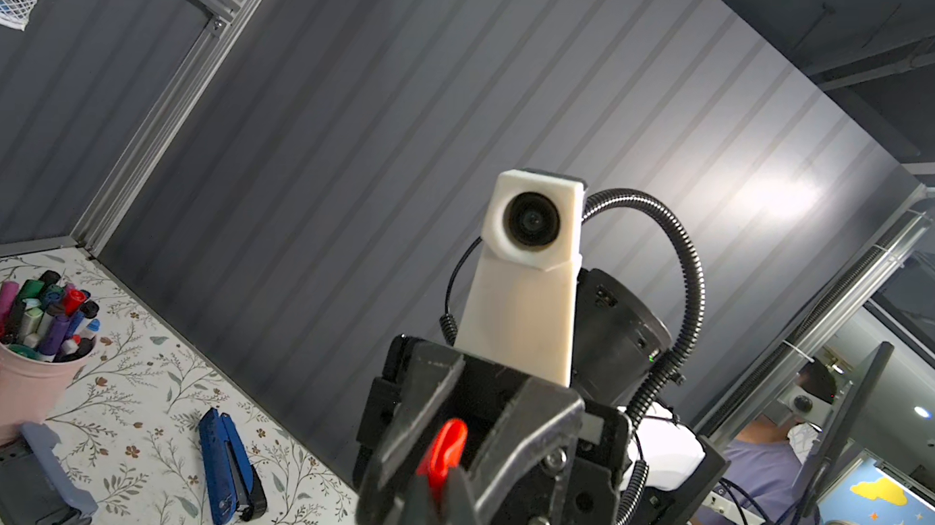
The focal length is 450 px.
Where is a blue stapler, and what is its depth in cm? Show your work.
Position in the image: (235, 487)
Edges: (221, 413), (240, 517)
Size in pixels = √((240 - 221)² + (517 - 413)²) = 106 px
True size ≈ 13.5 cm
Distance from the camera = focal length × true size / size in pixels = 450 × 13.5 / 106 = 57.3 cm
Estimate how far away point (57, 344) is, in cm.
44.7
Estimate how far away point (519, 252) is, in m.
0.17
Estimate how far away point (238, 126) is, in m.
0.78
